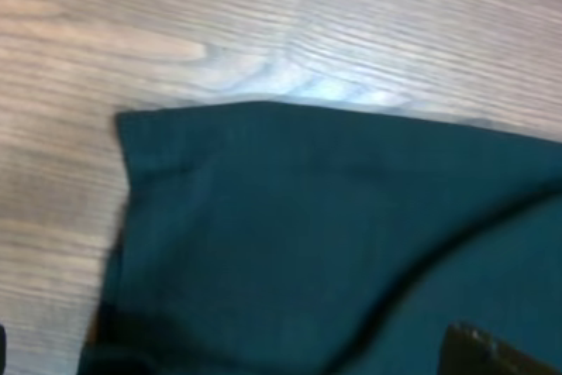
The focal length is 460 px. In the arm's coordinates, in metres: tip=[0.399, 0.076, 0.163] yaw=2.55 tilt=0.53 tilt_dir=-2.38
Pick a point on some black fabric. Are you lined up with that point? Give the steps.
Black fabric: pixel (337, 230)
Where the gripper would land: (184, 251)
Gap right in the picture ≈ 0.091 m
Gap up in the picture ≈ 0.013 m
Picture right, in the arm's axes = (cos(yaw), sin(yaw)) = (cos(2.55), sin(2.55)) = (-0.830, 0.558)
Picture up, in the arm's axes = (-sin(yaw), cos(yaw)) = (-0.558, -0.830)
Move = gap right × picture right + gap up × picture up = 0.091 × (-0.830, 0.558) + 0.013 × (-0.558, -0.830) = (-0.083, 0.040) m
New position = tip + move = (0.399, 0.076) + (-0.083, 0.040) = (0.316, 0.116) m
Length of the move = √((-0.083)² + 0.040²) = 0.092 m
Lined up (within 0.02 m)? 0.092 ≥ 0.02, so no
